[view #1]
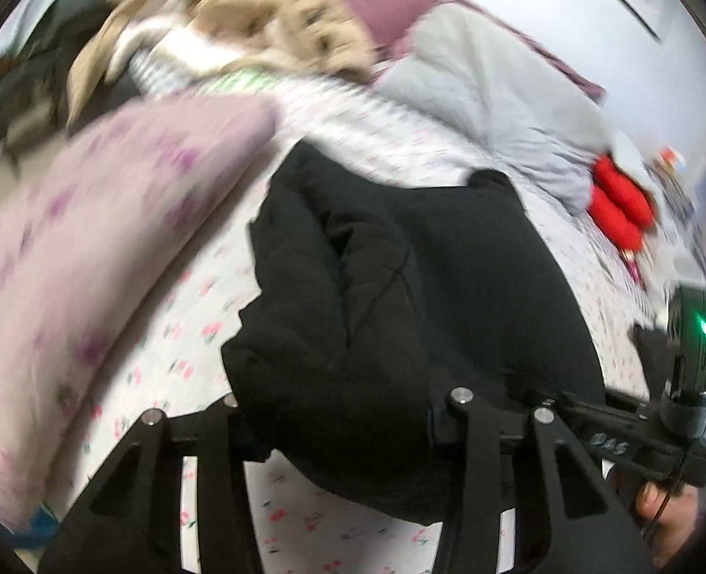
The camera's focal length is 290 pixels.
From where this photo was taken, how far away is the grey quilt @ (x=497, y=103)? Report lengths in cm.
roughly 61.1 cm
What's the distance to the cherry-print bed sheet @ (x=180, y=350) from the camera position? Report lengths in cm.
roughly 20.1 cm
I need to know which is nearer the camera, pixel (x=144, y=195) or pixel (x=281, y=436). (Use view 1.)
pixel (x=281, y=436)
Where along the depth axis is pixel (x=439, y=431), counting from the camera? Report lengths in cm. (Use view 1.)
roughly 7.2 cm
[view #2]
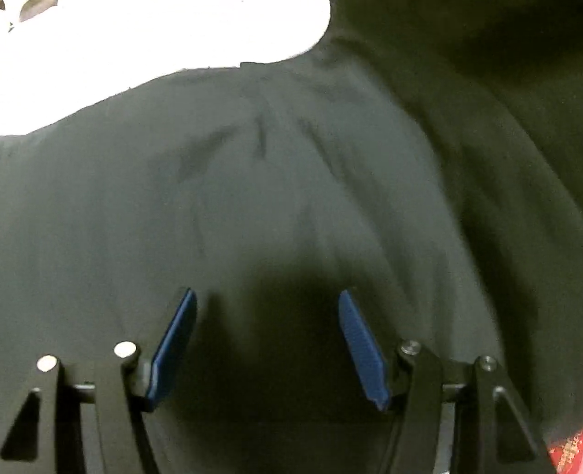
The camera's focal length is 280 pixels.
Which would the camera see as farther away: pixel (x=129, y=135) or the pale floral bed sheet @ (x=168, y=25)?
the pale floral bed sheet @ (x=168, y=25)
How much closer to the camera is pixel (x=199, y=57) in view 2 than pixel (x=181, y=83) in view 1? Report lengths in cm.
20.0 cm
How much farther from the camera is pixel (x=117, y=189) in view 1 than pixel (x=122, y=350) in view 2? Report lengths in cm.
9.5 cm
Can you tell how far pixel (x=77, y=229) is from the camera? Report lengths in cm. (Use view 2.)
roughly 15.8 cm
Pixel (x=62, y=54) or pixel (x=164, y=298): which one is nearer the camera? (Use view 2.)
pixel (x=164, y=298)
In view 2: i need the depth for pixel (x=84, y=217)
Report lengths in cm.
roughly 16.3 cm
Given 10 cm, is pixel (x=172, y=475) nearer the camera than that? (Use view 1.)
yes
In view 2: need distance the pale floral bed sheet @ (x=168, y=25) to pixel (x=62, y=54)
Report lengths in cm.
roughly 14.7 cm
